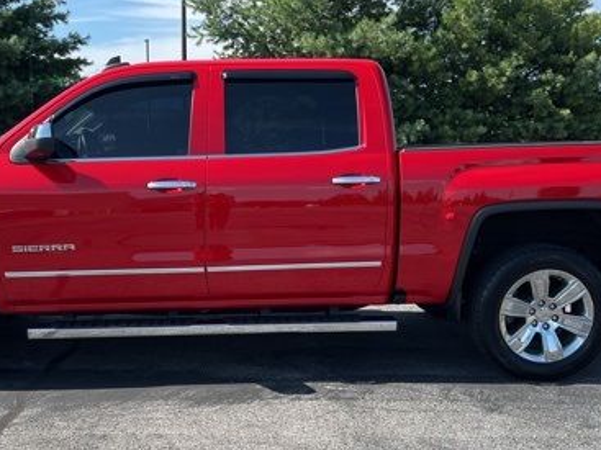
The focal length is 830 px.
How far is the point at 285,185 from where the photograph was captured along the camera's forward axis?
5127 millimetres

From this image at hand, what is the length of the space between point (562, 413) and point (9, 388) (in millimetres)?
3377

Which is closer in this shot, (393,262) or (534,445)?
(534,445)

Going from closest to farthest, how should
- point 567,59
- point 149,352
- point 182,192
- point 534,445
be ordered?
point 534,445
point 182,192
point 149,352
point 567,59

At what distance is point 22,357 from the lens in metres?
5.92

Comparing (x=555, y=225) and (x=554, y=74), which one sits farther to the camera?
(x=554, y=74)

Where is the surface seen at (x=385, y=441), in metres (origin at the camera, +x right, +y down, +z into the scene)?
(0.44, 1.12, 4.31)

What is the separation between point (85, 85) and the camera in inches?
205

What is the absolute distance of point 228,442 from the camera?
425cm

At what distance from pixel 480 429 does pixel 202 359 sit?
220cm

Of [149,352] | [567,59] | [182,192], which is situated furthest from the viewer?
[567,59]

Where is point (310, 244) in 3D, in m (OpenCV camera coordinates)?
(0.06, 0.12, 5.19)

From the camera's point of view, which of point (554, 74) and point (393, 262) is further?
point (554, 74)

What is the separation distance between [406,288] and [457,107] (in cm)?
1696

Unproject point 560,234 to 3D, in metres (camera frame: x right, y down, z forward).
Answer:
(1.76, 0.07, 5.79)

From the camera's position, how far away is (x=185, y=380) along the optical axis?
5399mm

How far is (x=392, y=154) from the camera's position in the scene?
208 inches

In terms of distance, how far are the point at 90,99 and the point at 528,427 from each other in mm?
3242

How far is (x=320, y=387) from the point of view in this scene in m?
5.28

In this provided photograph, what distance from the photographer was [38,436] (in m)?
4.30

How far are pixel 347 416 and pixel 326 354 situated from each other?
1.43m

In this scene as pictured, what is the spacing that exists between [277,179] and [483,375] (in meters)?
1.93

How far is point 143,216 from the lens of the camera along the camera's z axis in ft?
16.6
